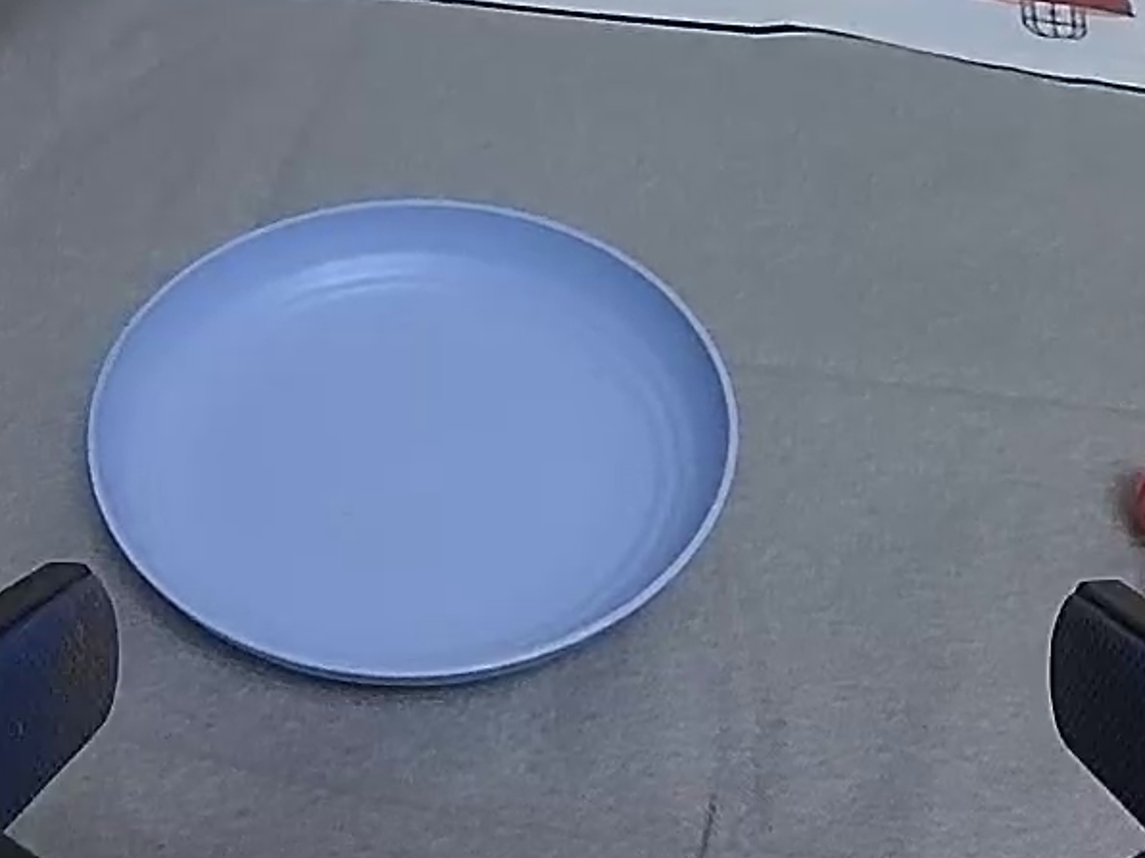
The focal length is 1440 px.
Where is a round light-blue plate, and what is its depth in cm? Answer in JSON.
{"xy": [406, 438], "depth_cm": 44.4}
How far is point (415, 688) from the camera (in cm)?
37.8
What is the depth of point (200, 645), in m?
0.38
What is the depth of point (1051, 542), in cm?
42.2
